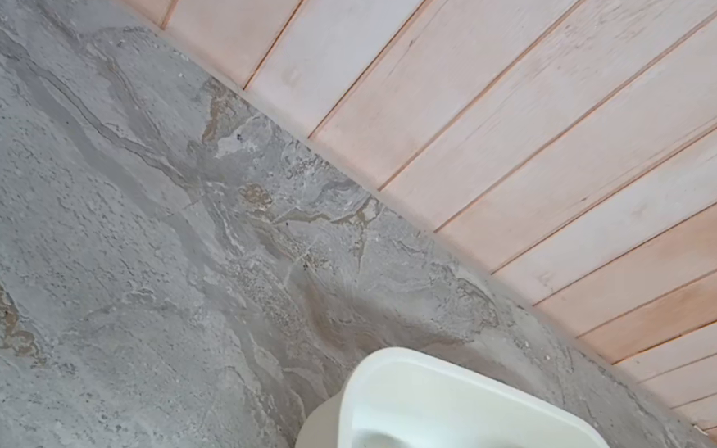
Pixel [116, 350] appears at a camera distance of 26 centimetres.
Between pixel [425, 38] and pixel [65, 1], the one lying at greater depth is pixel [425, 38].
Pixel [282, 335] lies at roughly 33 centimetres from the camera.
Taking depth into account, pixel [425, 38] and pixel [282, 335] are 22 centimetres apart.
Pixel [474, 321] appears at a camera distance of 46 centimetres.
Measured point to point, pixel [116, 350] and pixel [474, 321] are 29 centimetres apart.
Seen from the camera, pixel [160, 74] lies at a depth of 37 centimetres.
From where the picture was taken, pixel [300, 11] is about 41 centimetres away.
